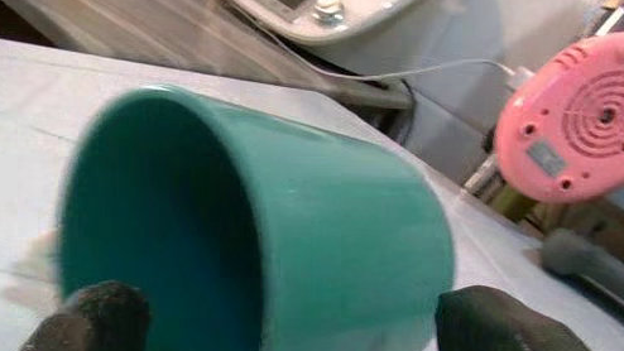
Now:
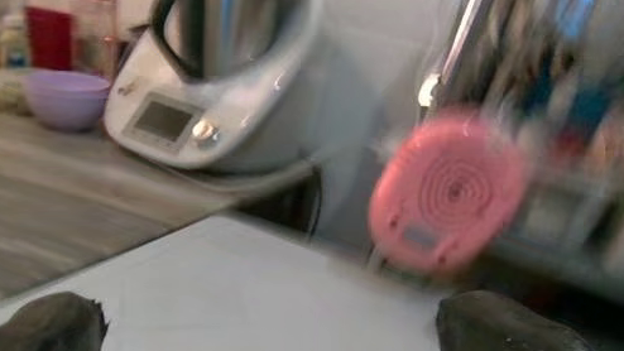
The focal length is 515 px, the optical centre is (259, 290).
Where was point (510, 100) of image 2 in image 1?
out of view
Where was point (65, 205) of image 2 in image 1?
[175, 19]
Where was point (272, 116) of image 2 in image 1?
[400, 16]
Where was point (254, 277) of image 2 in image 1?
hidden
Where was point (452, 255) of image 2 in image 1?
[579, 184]
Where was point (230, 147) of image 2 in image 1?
[351, 32]
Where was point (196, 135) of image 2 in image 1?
[321, 6]
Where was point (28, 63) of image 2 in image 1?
out of view
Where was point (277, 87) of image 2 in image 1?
out of view
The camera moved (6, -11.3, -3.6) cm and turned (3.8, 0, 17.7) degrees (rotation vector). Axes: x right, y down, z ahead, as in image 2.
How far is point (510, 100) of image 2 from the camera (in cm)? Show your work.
In image 1: out of view, so can't triangulate
Depth by eye: about 64.9 cm
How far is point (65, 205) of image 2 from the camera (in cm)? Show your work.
In image 1: (175, 19)
Lens distortion: small
Without the rotation = (175, 19) rotated by (-3.8, 0, -17.7) degrees = (107, 97)
Parallax in y = 97 - 205 = -108 px
Pixels from centre = 97 - 290 = -193 px
Depth = (focal length * move down - pixels from centre * move ahead) / parallax = (515 * (-11.3) - (-193) * (-3.6)) / (-108) = (-5819.5 - 694.8) / (-108) = -6514.3 / (-108) = 60.3 cm
